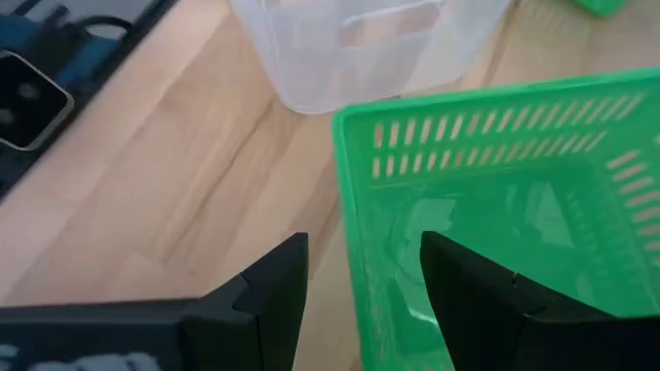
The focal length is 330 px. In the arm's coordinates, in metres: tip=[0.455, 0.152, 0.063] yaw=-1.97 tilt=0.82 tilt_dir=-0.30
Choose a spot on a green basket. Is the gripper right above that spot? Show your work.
Green basket: pixel (514, 168)
Where the gripper would land: (364, 247)
Error right in the image ~ 0.081 m
Error up in the image ~ 0.054 m
Image right, in the arm's axes = (cos(yaw), sin(yaw)) = (cos(-1.97), sin(-1.97)) = (-0.389, -0.921)
Image up, in the arm's axes = (-sin(yaw), cos(yaw)) = (0.921, -0.389)
Move = error right * image right + error up * image up = 0.081 * (-0.389, -0.921) + 0.054 * (0.921, -0.389) = (0.018, -0.096) m
Target = tip + move = (0.455, 0.152) + (0.018, -0.096) = (0.473, 0.056) m
Length of the move = sqrt(0.018**2 + (-0.096)**2) = 0.098 m
Lined up (within 0.02 m)? 0.098 >= 0.02, so no
